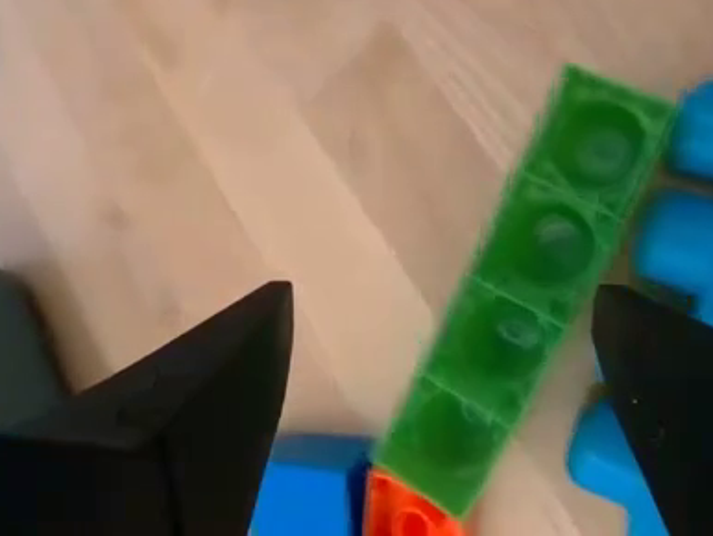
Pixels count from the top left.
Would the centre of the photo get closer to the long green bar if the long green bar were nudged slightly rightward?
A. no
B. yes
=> A
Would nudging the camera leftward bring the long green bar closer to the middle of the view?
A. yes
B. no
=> B
